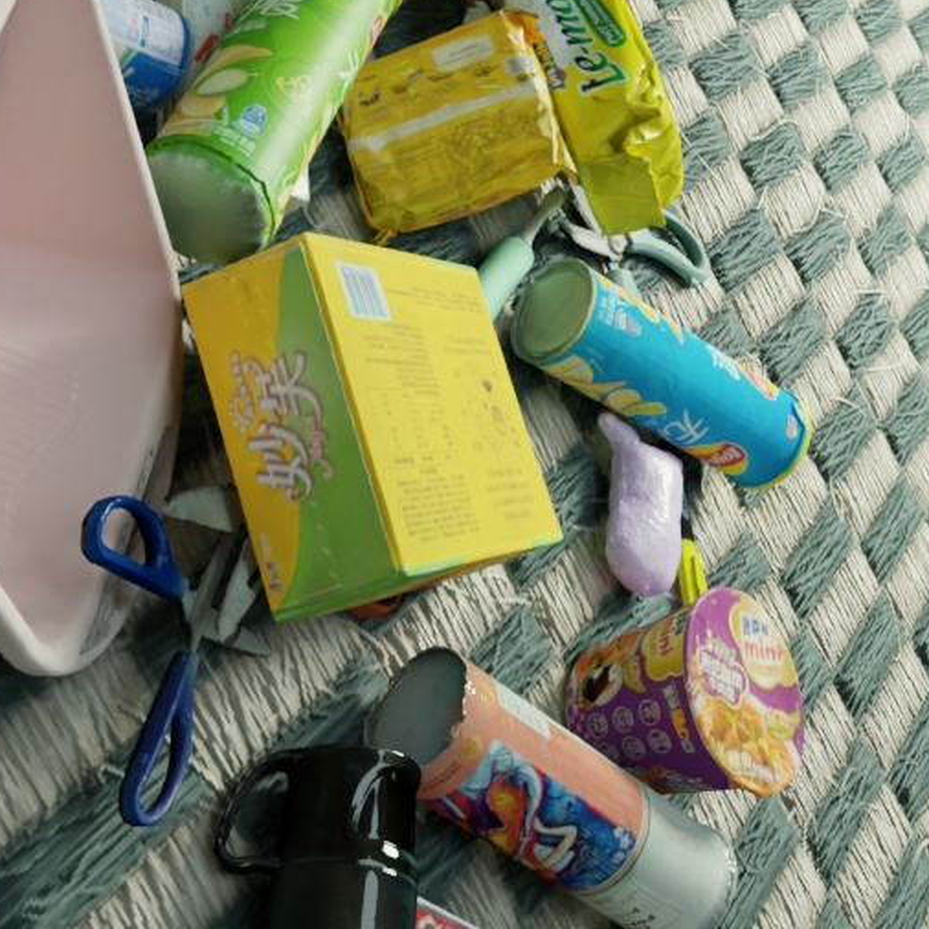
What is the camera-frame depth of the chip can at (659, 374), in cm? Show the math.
Opposite edges: (523, 289), (797, 463)
Physical span across the view ≈ 20.5 cm
Span in the image = √((797 − 523)² + (463 − 289)²) = 325 px
Focal length ≈ 1680 px
Distance from the camera = focal length × physical span ÷ span in the image = 1680 × 20.5 ÷ 325 = 106.0 cm
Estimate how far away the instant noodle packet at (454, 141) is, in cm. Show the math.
Opposite edges: (351, 167), (549, 86)
Physical span across the view ≈ 12.1 cm
Span in the image = √((549 − 351)² + (167 − 86)²) = 214 px
Distance from the camera = focal length × physical span ÷ span in the image = 1680 × 12.1 ÷ 214 = 95.0 cm
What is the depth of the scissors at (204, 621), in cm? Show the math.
Opposite edges: (114, 495), (160, 821)
Physical span across the view ≈ 13.9 cm
Span in the image = √((160 − 114)² + (821 − 495)²) = 329 px
Distance from the camera = focal length × physical span ÷ span in the image = 1680 × 13.9 ÷ 329 = 71.0 cm
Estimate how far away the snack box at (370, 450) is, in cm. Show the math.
Opposite edges: (306, 233), (421, 588)
Physical span across the view ≈ 18.0 cm
Span in the image = √((421 − 306)² + (588 − 233)²) = 373 px
Distance from the camera = focal length × physical span ÷ span in the image = 1680 × 18.0 ÷ 373 = 81.1 cm
